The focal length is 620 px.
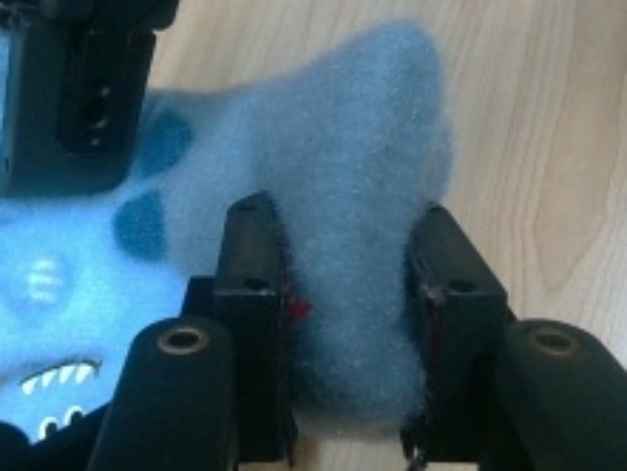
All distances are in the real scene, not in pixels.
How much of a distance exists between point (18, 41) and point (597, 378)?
0.099 m

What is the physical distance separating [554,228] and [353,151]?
163 millimetres

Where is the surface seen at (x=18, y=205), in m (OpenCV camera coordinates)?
(-0.062, -0.006, 0.125)

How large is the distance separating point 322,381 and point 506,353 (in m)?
0.022

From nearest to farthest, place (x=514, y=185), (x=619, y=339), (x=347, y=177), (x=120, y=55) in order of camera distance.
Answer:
(x=347, y=177) → (x=120, y=55) → (x=619, y=339) → (x=514, y=185)

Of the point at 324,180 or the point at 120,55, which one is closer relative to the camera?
the point at 324,180

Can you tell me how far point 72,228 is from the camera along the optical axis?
12.7cm

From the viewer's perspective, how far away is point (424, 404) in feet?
0.254

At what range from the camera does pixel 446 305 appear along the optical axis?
0.072m

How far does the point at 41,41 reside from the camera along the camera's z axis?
0.328 feet

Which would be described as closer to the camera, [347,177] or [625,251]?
[347,177]

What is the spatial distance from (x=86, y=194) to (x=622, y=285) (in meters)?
0.178

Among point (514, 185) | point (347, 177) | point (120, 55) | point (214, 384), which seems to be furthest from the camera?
point (514, 185)

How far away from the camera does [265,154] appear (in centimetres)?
9.7

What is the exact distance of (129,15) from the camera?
0.319ft

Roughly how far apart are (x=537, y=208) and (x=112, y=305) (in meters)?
0.170

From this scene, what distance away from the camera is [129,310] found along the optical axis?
0.364 ft

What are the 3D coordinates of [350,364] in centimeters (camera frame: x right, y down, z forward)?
(0.4, 1.5, 7.3)

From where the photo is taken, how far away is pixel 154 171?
11.6 cm

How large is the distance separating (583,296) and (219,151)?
160 mm

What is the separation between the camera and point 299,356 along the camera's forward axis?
0.077 m

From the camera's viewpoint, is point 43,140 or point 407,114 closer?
point 407,114

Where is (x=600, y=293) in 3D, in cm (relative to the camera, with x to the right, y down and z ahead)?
(9.7, 2.0, 21.5)
